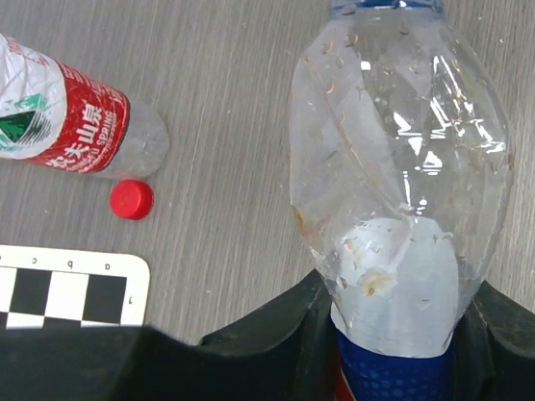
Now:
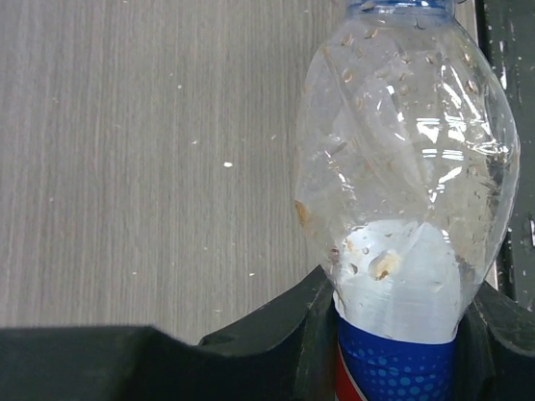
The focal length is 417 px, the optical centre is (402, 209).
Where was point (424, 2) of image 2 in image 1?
moved
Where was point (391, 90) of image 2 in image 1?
moved
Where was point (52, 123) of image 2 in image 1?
[239, 45]
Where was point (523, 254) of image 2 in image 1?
out of view
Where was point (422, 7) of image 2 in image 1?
moved
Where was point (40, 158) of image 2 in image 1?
[227, 74]
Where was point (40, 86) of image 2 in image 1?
[236, 12]
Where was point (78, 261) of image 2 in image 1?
[241, 167]
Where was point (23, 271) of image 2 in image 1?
[202, 168]
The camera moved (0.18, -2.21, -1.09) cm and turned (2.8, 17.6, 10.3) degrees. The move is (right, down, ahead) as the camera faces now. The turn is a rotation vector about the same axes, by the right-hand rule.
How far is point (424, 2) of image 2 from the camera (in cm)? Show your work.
Match in image 1: it moved, so can't triangulate
Estimated depth ≈ 9.0 cm
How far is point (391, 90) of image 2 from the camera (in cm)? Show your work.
Match in image 1: it moved, so can't triangulate
Estimated depth ≈ 8.4 cm
